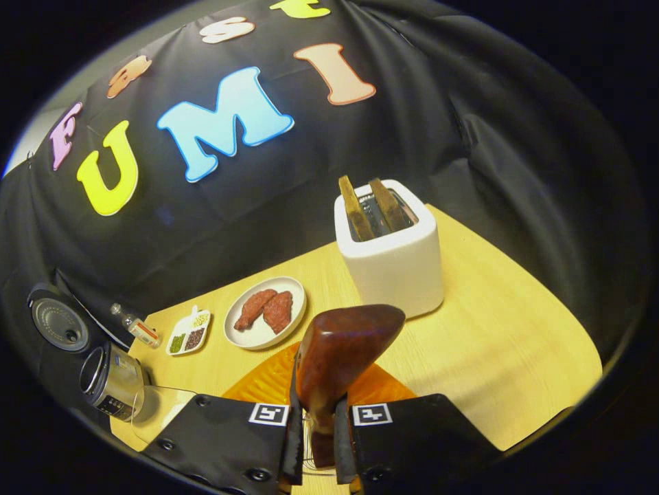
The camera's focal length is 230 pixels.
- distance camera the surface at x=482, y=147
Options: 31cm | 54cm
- 54cm
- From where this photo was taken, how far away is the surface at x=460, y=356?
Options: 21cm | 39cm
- 21cm
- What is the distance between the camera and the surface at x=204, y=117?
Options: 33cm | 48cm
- 48cm
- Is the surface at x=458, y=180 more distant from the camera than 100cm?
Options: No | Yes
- No
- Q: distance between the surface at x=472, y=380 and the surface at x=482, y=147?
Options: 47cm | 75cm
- 75cm
